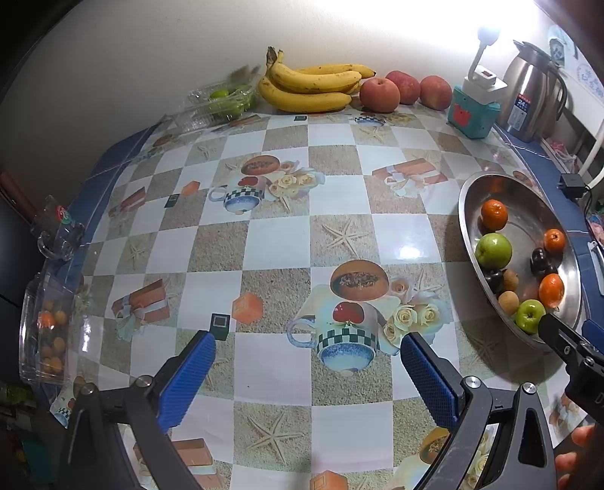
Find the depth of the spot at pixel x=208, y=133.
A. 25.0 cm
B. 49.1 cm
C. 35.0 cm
C.
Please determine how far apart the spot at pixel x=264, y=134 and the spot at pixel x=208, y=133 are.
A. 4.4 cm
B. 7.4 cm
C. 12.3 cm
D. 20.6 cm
C.
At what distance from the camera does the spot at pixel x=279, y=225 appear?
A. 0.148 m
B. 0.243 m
B.
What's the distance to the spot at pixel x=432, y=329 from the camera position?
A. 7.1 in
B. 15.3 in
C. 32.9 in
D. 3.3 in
A.
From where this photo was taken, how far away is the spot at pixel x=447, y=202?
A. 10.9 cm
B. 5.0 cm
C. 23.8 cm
C.
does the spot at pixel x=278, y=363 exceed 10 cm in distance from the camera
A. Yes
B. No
A.
